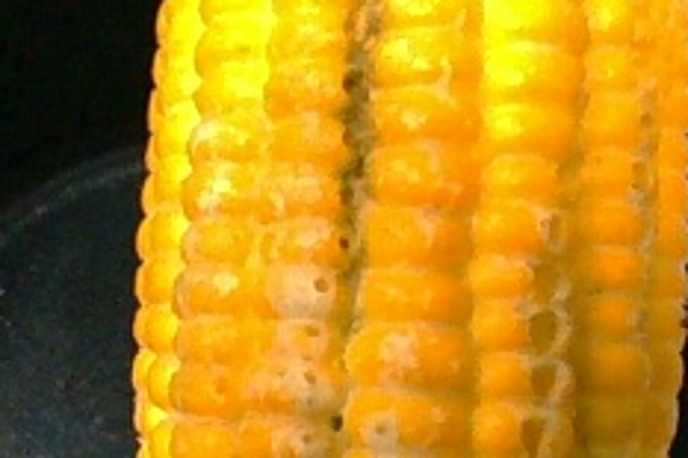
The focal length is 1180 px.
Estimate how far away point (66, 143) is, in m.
0.236
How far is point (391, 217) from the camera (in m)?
0.085
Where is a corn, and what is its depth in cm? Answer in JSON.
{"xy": [420, 199], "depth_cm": 8.5}
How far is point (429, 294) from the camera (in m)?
0.084
